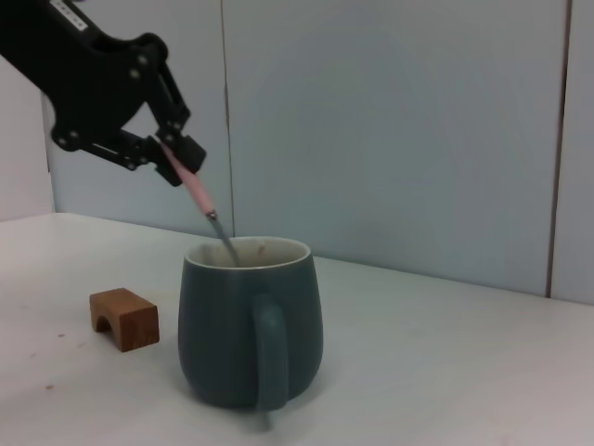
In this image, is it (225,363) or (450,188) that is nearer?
(225,363)

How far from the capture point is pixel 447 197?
21.77 inches

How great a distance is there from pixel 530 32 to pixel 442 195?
163 mm

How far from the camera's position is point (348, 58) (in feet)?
1.913

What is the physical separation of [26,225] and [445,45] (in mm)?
666

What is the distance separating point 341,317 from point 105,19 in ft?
1.841

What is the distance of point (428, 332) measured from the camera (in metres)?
0.448

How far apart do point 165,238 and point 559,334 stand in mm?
510

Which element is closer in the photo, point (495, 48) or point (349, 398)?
point (349, 398)

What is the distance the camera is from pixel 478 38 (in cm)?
50.2

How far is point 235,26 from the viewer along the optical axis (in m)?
0.659

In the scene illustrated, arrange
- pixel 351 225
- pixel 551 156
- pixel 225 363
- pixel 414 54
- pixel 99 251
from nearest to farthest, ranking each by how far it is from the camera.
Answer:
pixel 225 363 → pixel 551 156 → pixel 414 54 → pixel 351 225 → pixel 99 251

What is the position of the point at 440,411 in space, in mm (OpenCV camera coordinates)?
(81, 110, 334)

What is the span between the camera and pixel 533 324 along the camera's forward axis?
0.460 m

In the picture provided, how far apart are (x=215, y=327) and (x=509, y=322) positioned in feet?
0.863

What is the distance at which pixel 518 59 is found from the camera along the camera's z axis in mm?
487

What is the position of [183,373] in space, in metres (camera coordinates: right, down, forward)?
(-0.081, 0.101, 0.382)

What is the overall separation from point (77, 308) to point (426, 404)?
12.77 inches

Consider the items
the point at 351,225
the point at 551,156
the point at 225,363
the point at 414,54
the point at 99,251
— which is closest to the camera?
the point at 225,363

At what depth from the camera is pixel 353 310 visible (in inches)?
19.50

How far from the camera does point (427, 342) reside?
430 mm

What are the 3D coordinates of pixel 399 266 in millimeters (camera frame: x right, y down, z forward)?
(103, 45, 604)

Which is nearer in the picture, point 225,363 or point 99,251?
point 225,363
